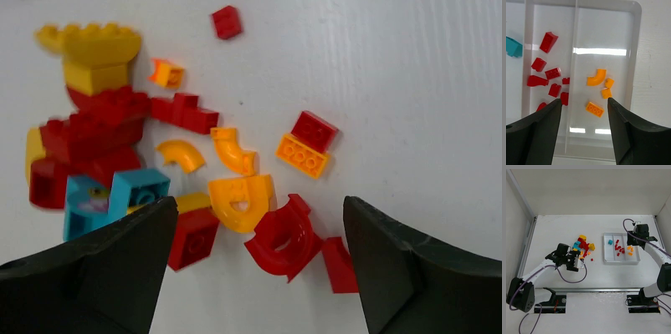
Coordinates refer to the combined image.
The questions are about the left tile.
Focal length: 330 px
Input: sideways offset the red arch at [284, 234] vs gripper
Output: 15 millimeters right, approximately.
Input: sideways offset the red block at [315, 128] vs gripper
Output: 33 millimeters right, approximately.
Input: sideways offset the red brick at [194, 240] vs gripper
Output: 43 millimeters left, approximately.
